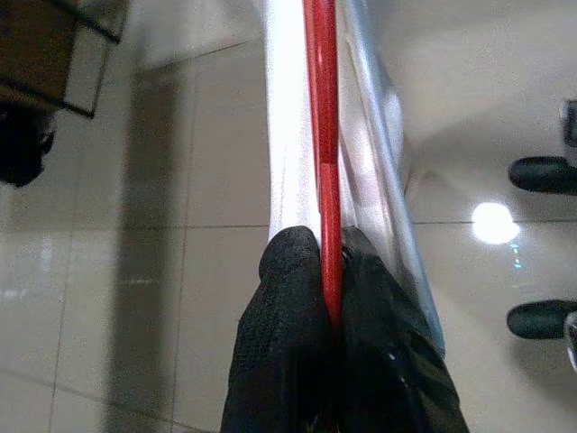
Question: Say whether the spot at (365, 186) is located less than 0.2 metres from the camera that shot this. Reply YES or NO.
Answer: YES

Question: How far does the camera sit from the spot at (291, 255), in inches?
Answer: 3.1 inches

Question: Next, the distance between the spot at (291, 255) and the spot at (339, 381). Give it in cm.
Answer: 2.7 centimetres

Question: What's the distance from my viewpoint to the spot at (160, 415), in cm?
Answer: 103.0 centimetres

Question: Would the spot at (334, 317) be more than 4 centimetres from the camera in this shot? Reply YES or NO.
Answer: YES

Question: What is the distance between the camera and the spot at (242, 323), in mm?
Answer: 70 millimetres

